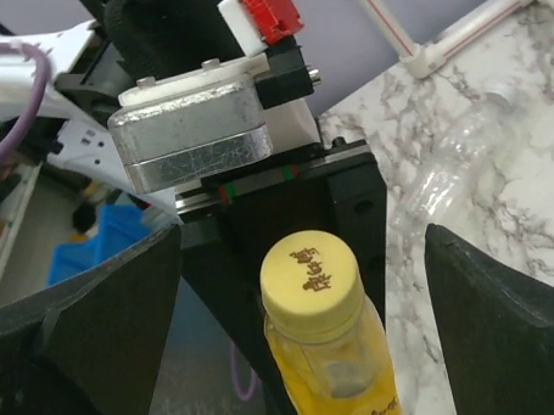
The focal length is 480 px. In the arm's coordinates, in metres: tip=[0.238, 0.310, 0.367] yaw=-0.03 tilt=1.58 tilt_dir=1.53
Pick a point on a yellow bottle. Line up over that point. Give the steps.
Yellow bottle: pixel (323, 326)
Where the gripper would land: (301, 235)
Gap right in the picture ≈ 0.003 m
Gap up in the picture ≈ -0.027 m
Picture right, in the arm's axes = (cos(yaw), sin(yaw)) = (cos(-0.03), sin(-0.03)) = (1.000, -0.030)
Picture up, in the arm's axes = (-sin(yaw), cos(yaw)) = (0.030, 1.000)
Move = gap right × picture right + gap up × picture up = 0.003 × (1.000, -0.030) + (-0.027) × (0.030, 1.000) = (0.002, -0.027) m
New position = tip + move = (0.238, 0.310) + (0.002, -0.027) = (0.240, 0.283) m
Length of the move = √(0.002² + (-0.027)²) = 0.027 m
Lined up before the move (within 0.02 m)? 0.027 ≥ 0.02, so no
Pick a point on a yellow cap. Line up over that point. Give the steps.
Yellow cap: pixel (309, 273)
Where the gripper would land: (301, 235)
Gap right in the picture ≈ 0.003 m
Gap up in the picture ≈ -0.014 m
Picture right, in the arm's axes = (cos(yaw), sin(yaw)) = (cos(-0.03), sin(-0.03)) = (1.000, -0.030)
Picture up, in the arm's axes = (-sin(yaw), cos(yaw)) = (0.030, 1.000)
Move = gap right × picture right + gap up × picture up = 0.003 × (1.000, -0.030) + (-0.014) × (0.030, 1.000) = (0.003, -0.014) m
New position = tip + move = (0.238, 0.310) + (0.003, -0.014) = (0.241, 0.296) m
Length of the move = √(0.003² + (-0.014)²) = 0.014 m
Lined up before the move (within 0.02 m)? 0.014 < 0.02, so yes
